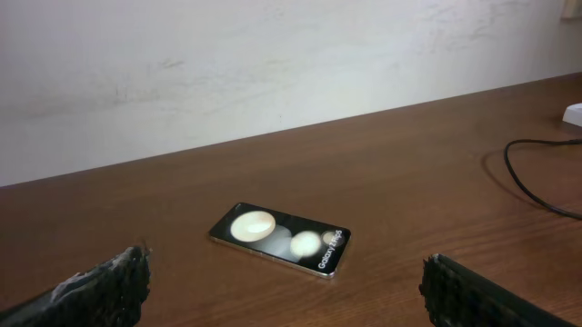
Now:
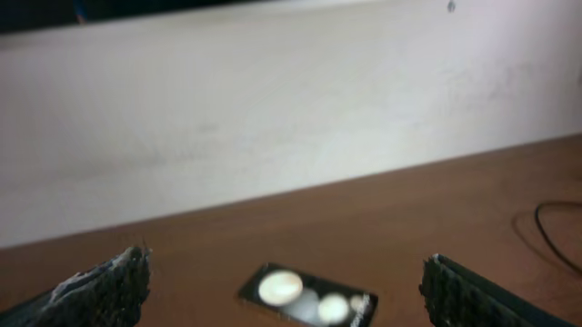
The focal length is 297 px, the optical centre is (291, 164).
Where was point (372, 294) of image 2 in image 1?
[344, 229]
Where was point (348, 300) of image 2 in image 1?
[321, 235]
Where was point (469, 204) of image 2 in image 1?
[443, 145]
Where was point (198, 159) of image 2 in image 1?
[165, 100]
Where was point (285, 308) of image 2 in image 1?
[257, 243]
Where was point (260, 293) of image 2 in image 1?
[232, 231]
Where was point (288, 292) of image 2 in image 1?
[260, 229]
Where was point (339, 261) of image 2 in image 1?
[313, 199]
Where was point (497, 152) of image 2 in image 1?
[474, 96]
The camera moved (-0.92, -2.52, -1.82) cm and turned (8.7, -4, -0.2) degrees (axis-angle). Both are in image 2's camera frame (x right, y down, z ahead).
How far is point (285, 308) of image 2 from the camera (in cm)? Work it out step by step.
In image 1: (257, 243)
Lens distortion: small
Corrected for the turn = (257, 243) rotated by (-8.7, 4, 0.2) degrees = (276, 293)
Shift in y = 293 − 308 = -15 px
Pixels from centre = 293 − 164 = 129 px
Depth = (focal length × move down − pixels from centre × move ahead) ÷ shift = (297 × (-2.52) − 129 × (-1.82)) ÷ (-15) = (-748.44 − (-234.78)) ÷ (-15) = -513.66 ÷ (-15) = 34.2 cm
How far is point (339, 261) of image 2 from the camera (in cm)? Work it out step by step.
In image 1: (313, 199)
Lens distortion: small
Corrected for the turn = (313, 199) rotated by (-8.7, 4, 0.2) degrees = (335, 247)
Shift in y = 247 − 261 = -14 px
Pixels from centre = 247 − 164 = 83 px
Depth = (focal length × move down − pixels from centre × move ahead) ÷ shift = (297 × (-2.52) − 83 × (-1.82)) ÷ (-14) = (-748.44 − (-151.06)) ÷ (-14) = -597.38 ÷ (-14) = 42.7 cm
